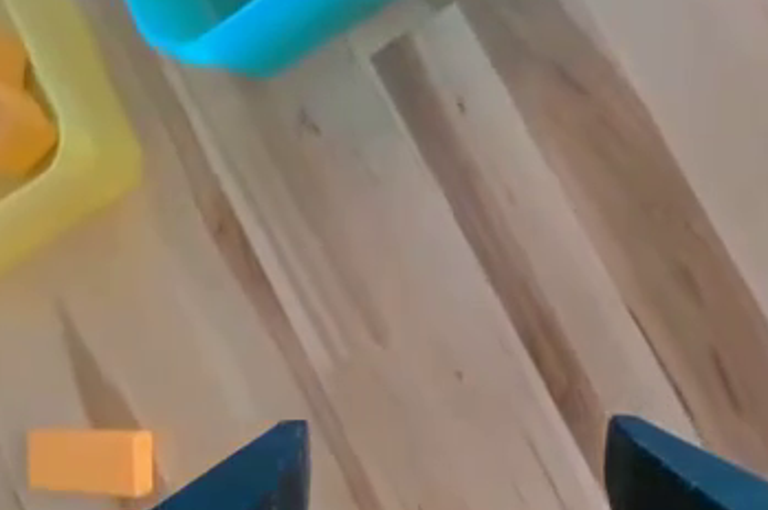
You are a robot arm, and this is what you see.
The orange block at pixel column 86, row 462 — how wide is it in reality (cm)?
around 2.8cm
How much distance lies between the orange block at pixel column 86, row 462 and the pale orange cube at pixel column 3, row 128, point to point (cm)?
around 16.1cm
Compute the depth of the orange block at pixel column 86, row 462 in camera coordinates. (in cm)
around 34.1cm
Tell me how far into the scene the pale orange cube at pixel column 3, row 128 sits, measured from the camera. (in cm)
around 32.9cm
